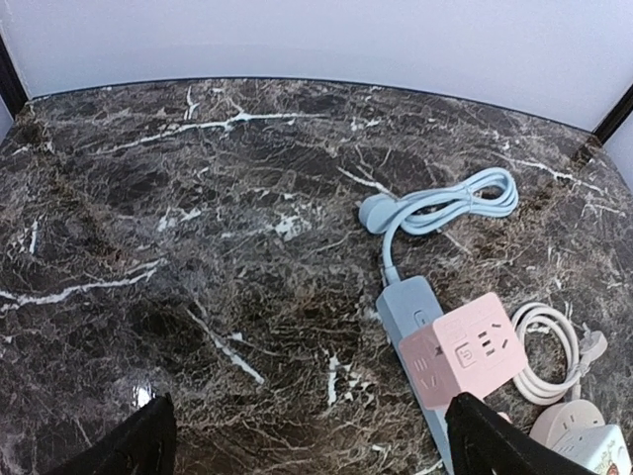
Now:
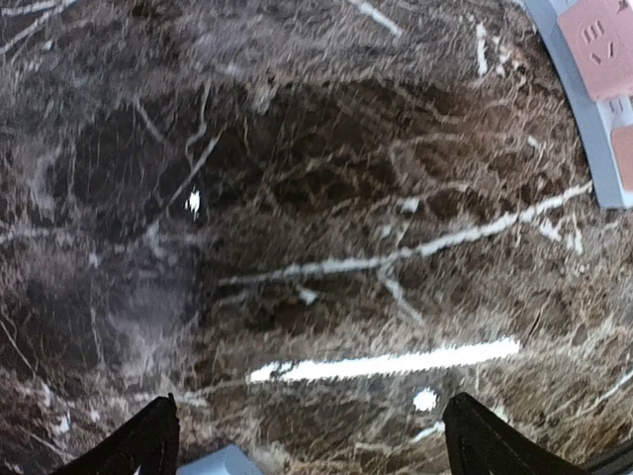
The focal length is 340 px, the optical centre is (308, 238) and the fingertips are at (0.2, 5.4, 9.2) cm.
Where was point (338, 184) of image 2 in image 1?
out of view
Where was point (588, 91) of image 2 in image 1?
[423, 403]
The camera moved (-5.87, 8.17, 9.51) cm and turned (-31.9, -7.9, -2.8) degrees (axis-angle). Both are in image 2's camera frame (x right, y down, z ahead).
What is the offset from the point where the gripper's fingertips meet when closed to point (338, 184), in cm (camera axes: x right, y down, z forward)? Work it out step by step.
In image 1: out of view, so can't triangulate
Depth by eye ≈ 17.1 cm
Right of the camera = (x - centre x) * depth / focal length = (338 - 308) * 17.1 / 340 = 1.5 cm
Down from the camera = (y - centre y) * depth / focal length = (184 - 238) * 17.1 / 340 = -2.7 cm
From the fingertips = (right, down, depth) - fingertips = (1.5, -2.7, 17.1) - (0.2, 5.4, 9.2) = (1.3, -8.1, 7.9) cm
Would the fingertips close on that exact spot? no
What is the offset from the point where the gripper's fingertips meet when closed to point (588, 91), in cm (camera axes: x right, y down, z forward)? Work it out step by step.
In image 1: (423, 403)
Lens distortion: too large to triangulate
Depth by eye ≈ 14.3 cm
Right of the camera ≈ 17.0 cm
Down from the camera ≈ -8.9 cm
From the fingertips = (right, down, depth) - fingertips = (17.0, -8.9, 14.3) - (0.2, 5.4, 9.2) = (16.8, -14.3, 5.1) cm
Would the fingertips close on that exact spot? no
